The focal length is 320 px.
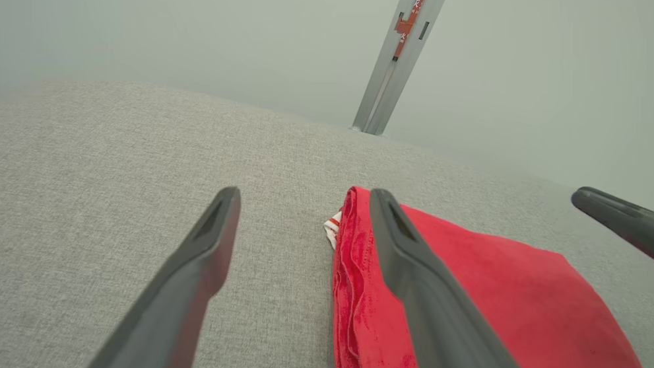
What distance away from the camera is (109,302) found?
17.1 cm

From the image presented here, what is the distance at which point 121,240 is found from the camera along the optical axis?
20.1cm

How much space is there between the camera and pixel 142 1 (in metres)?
0.591

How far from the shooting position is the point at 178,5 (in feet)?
1.975

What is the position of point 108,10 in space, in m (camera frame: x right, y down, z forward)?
(-0.440, -0.353, 0.593)

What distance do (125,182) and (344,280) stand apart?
186mm

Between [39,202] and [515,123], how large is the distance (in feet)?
2.907

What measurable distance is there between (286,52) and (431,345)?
691 mm

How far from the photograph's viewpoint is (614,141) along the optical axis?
838mm

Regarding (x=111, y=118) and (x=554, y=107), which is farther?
(x=554, y=107)

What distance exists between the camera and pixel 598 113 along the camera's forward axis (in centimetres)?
79.2

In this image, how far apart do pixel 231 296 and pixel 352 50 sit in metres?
0.608

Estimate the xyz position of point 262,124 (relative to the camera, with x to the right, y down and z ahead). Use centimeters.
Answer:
(-7.9, -7.2, 38.4)

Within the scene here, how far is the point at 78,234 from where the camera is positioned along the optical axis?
0.640 feet

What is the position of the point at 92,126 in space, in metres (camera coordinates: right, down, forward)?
(-0.226, -0.056, 0.286)

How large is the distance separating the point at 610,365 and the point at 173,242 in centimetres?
28.7

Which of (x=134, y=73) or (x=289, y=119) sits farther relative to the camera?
(x=134, y=73)

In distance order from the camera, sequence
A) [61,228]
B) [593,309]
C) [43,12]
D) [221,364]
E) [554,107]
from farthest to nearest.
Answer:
[554,107] > [43,12] > [593,309] > [61,228] > [221,364]

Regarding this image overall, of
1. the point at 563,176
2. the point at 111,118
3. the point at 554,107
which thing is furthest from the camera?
the point at 563,176

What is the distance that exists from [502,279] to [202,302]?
9.01 inches

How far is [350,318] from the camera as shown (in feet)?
0.604

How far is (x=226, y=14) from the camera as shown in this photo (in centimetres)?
62.0

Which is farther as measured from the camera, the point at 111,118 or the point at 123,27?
the point at 123,27
